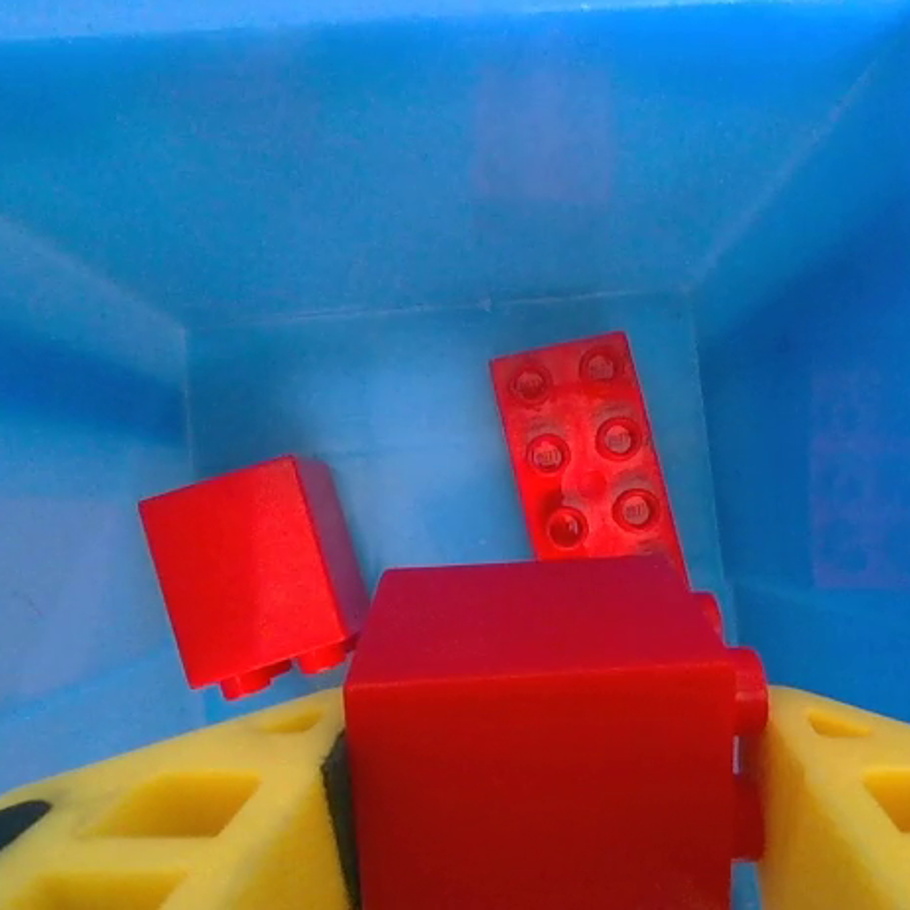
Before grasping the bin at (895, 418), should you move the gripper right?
Yep.
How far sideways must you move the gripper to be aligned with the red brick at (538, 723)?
Maybe 0.2 cm left.
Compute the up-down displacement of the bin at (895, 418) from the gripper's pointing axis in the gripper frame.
Go 2.9 cm up.
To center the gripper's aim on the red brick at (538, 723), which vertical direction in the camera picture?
It's up.
